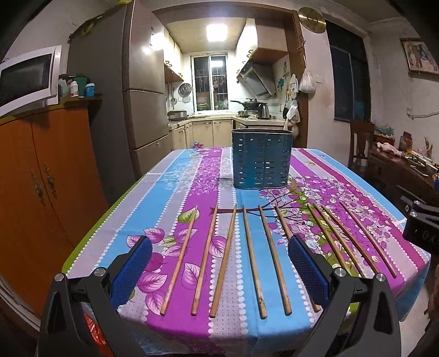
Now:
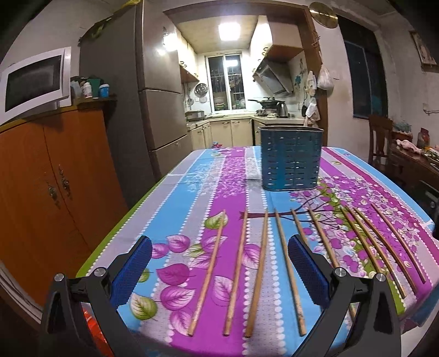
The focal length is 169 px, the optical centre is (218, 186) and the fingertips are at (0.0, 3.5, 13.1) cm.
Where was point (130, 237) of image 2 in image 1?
[110, 230]
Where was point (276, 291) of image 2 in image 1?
[239, 277]
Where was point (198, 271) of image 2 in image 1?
[170, 259]
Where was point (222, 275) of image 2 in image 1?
[192, 262]
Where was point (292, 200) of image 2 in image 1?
[260, 198]
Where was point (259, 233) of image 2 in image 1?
[227, 227]
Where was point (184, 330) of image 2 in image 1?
[158, 310]
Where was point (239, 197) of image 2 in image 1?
[211, 194]
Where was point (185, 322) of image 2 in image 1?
[158, 303]
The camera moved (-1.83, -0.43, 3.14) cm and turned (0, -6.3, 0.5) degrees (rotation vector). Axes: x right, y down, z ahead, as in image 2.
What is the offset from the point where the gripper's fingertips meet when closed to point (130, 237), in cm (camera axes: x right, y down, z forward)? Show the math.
Same point in image 1: (110, 230)
Lens distortion: too large to triangulate
Depth ~ 28.2 cm
Right of the camera ~ -16.9 cm
Down from the camera ~ 9.6 cm
Offset = (right, down, depth) - fingertips = (-16.9, 9.6, 28.2) - (0.0, 3.5, 13.1) = (-16.9, 6.1, 15.1) cm
Is that point where the fingertips would close? no
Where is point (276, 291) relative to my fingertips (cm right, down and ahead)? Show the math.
Same point in image 1: (239, 277)
Lens distortion: too large to triangulate
Depth ~ 16.5 cm
Right of the camera ~ 6.9 cm
Down from the camera ~ 12.5 cm
Offset = (right, down, depth) - fingertips = (6.9, 12.5, 16.5) - (0.0, 3.5, 13.1) = (6.9, 9.0, 3.4) cm
Is that point where the fingertips would close? no
